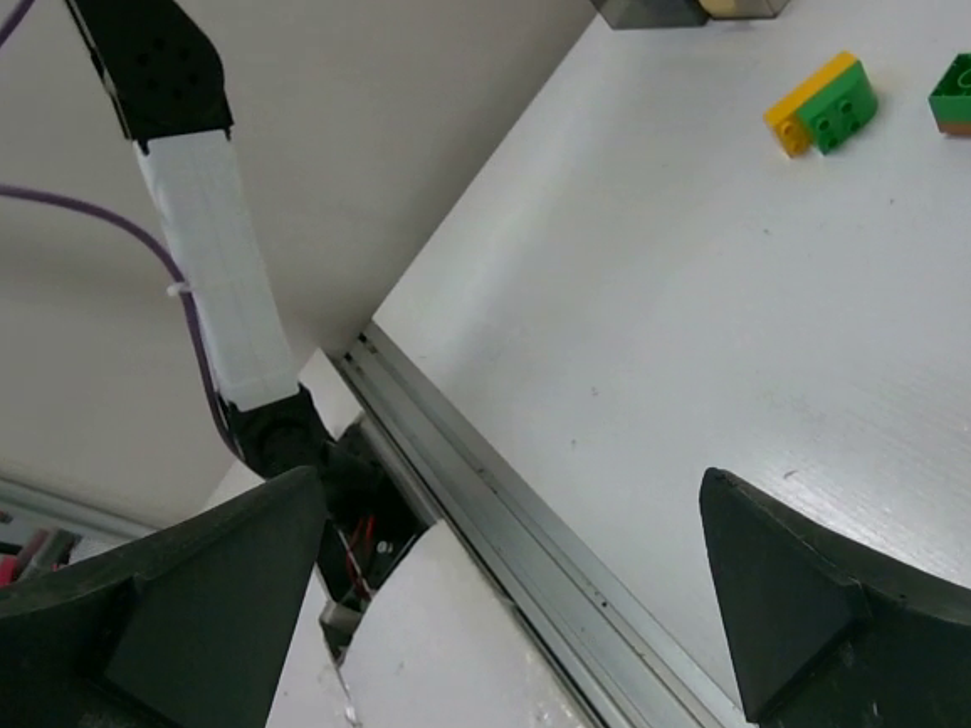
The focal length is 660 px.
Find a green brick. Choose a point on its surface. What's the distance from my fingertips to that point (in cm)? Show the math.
Where the fingertips would meet: pixel (509, 483), depth ~ 14.9 cm
Green brick: pixel (840, 110), depth ~ 42.1 cm
Forward = object depth - fingertip depth = 42.1 - 14.9 = 27.2 cm
Right of the fingertips ~ 20.3 cm
Down from the fingertips ~ -20.5 cm
Distance = sqrt(forward**2 + right**2 + down**2) = sqrt(27.2**2 + 20.3**2 + (-20.5)**2) = 39.7 cm
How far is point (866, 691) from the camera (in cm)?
7.5
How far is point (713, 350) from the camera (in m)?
0.43
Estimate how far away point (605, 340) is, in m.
0.50
